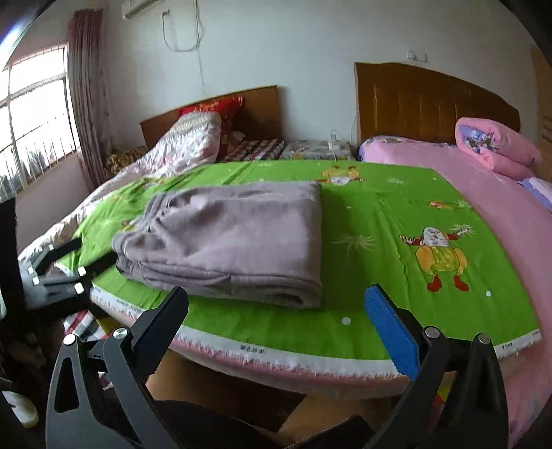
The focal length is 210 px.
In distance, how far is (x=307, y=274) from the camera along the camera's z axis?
0.669ft

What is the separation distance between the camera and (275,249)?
233 mm

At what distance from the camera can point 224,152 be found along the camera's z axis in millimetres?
1383

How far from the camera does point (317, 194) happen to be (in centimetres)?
35.9

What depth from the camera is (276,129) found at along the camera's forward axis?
5.316 feet

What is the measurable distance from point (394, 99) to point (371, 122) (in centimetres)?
26.9

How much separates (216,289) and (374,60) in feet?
5.957

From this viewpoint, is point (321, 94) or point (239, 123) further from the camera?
point (239, 123)

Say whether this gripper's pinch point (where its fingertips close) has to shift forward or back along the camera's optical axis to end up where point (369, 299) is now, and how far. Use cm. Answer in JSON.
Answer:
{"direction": "back", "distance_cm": 2.9}

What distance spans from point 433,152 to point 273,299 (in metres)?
1.347

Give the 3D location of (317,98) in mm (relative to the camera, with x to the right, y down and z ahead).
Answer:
(318, -1021, 1427)

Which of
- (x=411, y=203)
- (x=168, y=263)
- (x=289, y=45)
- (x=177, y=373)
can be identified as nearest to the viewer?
(x=168, y=263)

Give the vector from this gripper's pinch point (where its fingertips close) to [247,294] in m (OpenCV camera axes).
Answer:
(-0.031, 0.030, 0.081)

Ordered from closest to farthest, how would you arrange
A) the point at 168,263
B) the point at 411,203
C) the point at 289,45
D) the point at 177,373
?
1. the point at 168,263
2. the point at 177,373
3. the point at 411,203
4. the point at 289,45

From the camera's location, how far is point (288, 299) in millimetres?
210

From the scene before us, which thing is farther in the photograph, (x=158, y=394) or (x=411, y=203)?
(x=411, y=203)

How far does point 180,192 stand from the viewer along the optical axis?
36.8 cm

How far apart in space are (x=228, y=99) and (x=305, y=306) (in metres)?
1.769

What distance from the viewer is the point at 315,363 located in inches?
6.46

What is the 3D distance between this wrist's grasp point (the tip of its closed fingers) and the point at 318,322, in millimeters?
102

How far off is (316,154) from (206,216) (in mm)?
1185

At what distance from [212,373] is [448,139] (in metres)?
1.934

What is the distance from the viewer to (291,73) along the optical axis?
1341 millimetres

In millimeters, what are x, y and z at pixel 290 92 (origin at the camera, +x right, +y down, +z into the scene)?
(108, -1086, 1437)

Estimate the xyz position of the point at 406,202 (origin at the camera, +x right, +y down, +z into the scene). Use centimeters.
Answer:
(26.5, -5.5, 37.6)

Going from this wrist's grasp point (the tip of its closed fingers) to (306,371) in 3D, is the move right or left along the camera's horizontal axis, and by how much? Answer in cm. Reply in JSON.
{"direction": "right", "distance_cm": 2.5}
